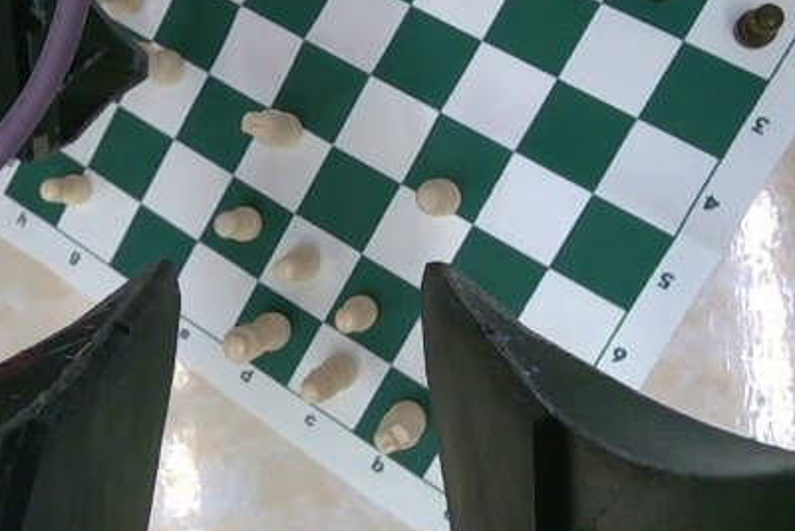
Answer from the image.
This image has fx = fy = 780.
Q1. Scanning this image right to left, as in Arabic, would you reach the board located at 605,126 before or after the centre?
A) before
B) after
A1. A

Q2. If this image were displayed mirrored, would the smooth cream-white pawn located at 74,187 show up on the left or right half?
A) left
B) right
A2. B

